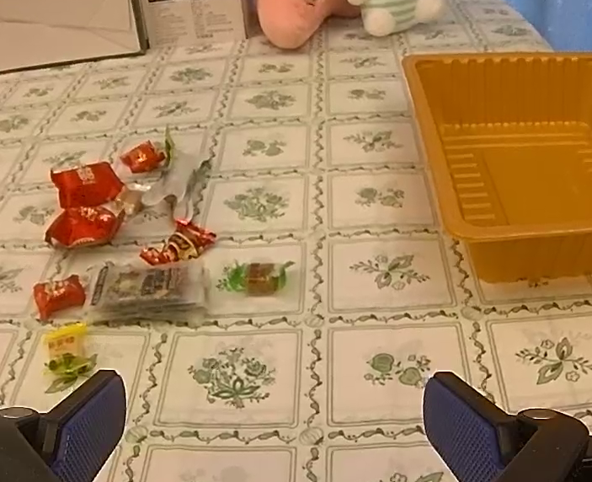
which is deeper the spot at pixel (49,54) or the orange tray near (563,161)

The spot at pixel (49,54) is further away.

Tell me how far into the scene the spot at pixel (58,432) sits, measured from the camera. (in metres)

It's about 0.097 metres away.

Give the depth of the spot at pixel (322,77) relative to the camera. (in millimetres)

669 millimetres.

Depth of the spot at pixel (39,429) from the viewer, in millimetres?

About 96 millimetres.

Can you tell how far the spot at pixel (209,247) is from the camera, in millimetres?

Around 470 millimetres.

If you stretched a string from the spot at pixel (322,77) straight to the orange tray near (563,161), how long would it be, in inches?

It's about 10.9 inches.

